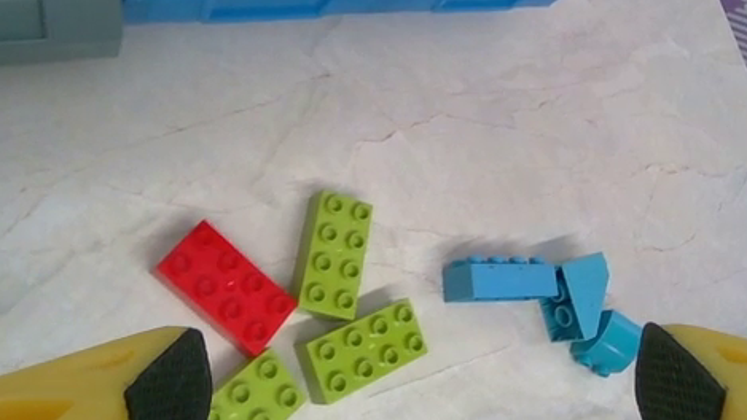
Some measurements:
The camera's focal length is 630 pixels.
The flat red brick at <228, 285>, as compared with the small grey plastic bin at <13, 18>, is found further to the right in the image.
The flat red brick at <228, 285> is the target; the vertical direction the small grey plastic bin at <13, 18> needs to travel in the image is down.
